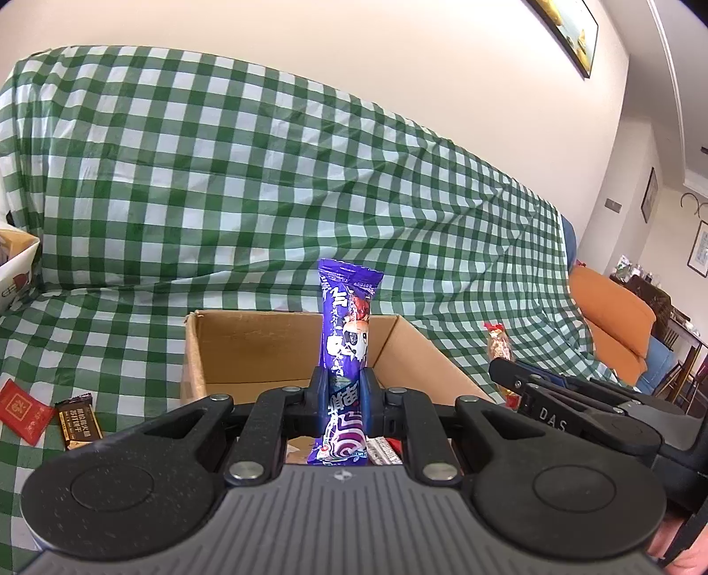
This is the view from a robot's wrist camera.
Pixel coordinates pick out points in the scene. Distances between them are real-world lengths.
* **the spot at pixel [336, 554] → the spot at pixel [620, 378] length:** 1.18 meters
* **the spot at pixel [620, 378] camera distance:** 0.77 meters
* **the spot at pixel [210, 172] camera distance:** 0.47 meters
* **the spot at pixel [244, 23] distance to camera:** 0.50 meters
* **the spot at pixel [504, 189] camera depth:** 0.89 meters
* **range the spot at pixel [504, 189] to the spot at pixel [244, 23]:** 0.84 meters
